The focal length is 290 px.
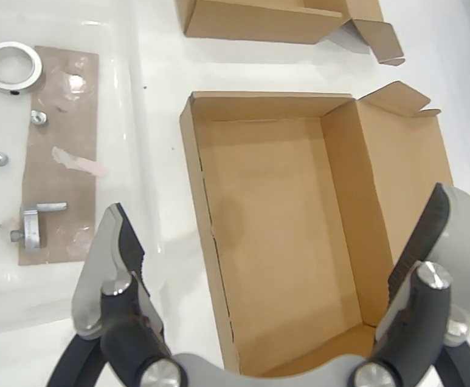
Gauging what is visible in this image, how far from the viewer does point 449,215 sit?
0.266ft

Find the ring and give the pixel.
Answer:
(11, 66)

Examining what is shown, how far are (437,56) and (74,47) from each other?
2420mm

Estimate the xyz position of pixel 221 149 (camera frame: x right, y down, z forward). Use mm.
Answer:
(-10, -54, 352)

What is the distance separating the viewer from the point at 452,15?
6.786 feet

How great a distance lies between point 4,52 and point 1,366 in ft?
0.94

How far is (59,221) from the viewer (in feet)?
0.95

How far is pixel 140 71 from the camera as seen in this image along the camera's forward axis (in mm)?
333

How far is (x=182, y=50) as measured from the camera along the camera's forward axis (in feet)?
1.17

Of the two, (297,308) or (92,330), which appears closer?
(92,330)

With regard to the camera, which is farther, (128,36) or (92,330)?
(128,36)

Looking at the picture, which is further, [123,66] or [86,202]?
[123,66]

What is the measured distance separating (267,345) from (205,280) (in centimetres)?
10.9

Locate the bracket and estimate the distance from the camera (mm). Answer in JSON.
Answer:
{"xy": [33, 226], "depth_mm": 260}

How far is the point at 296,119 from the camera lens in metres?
0.40

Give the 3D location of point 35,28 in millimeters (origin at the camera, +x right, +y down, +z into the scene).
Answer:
(-203, -170, 300)

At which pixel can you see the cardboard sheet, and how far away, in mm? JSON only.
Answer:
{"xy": [66, 123], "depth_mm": 302}

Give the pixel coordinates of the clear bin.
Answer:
(121, 2)

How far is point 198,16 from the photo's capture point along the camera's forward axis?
324 mm

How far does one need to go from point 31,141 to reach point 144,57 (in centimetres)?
15.1

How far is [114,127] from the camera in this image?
31.8cm
